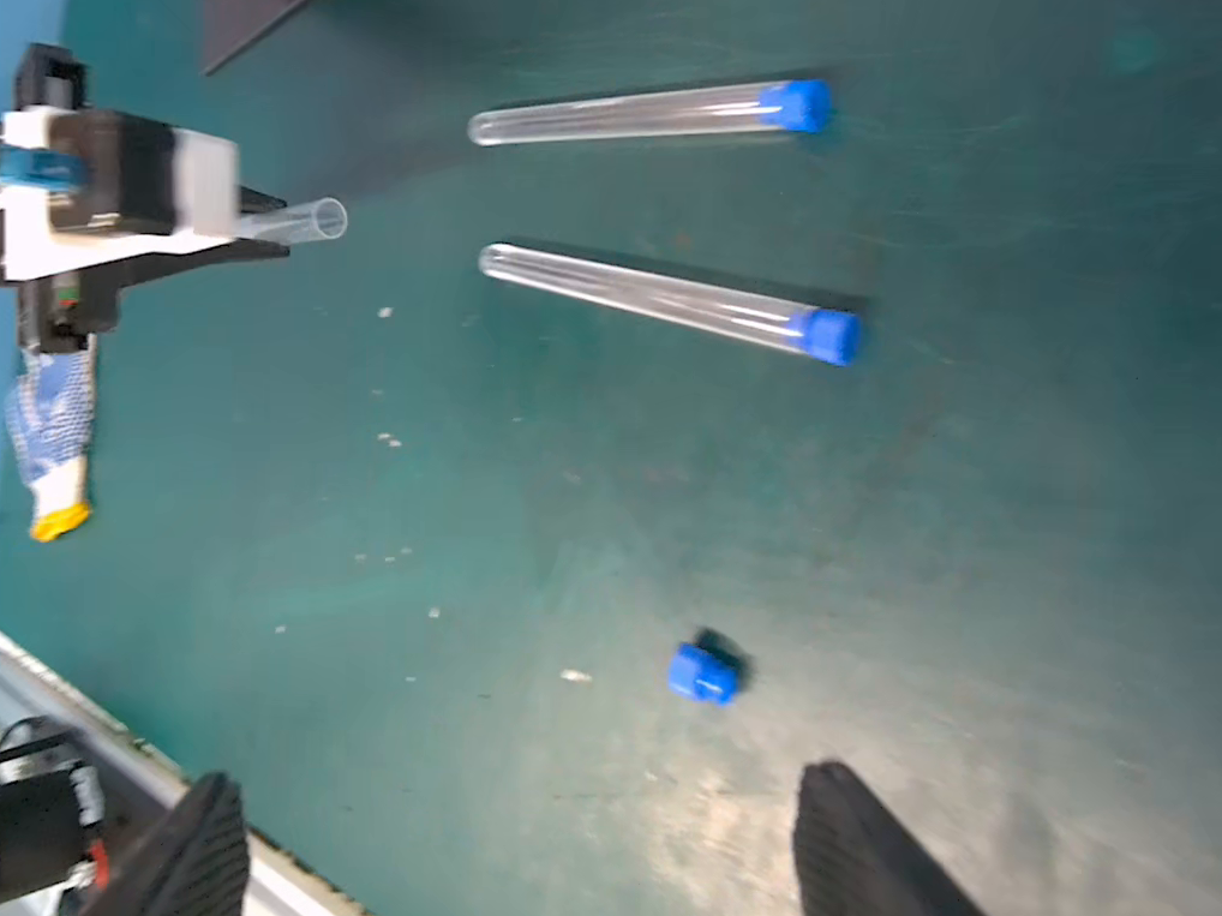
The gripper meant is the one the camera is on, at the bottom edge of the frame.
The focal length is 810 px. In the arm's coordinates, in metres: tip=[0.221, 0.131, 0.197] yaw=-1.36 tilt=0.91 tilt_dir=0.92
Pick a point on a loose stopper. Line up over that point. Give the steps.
Loose stopper: at (704, 672)
Where the gripper would land: (921, 653)
Offset right in the image ≈ -0.065 m
Offset up in the image ≈ -0.011 m
Image right, in the arm's axes = (cos(yaw), sin(yaw)) = (cos(-1.36), sin(-1.36)) = (0.209, -0.978)
Image up, in the arm's axes = (-sin(yaw), cos(yaw)) = (0.978, 0.209)
Move = offset right × image right + offset up × image up = -0.065 × (0.209, -0.978) + (-0.011) × (0.978, 0.209) = (-0.024, 0.061) m
Target = tip + move = (0.221, 0.131) + (-0.024, 0.061) = (0.197, 0.192) m
Distance to move = √((-0.024)² + 0.061²) = 0.066 m
Lined up before moving (within 0.02 m)? 0.066 ≥ 0.02, so no
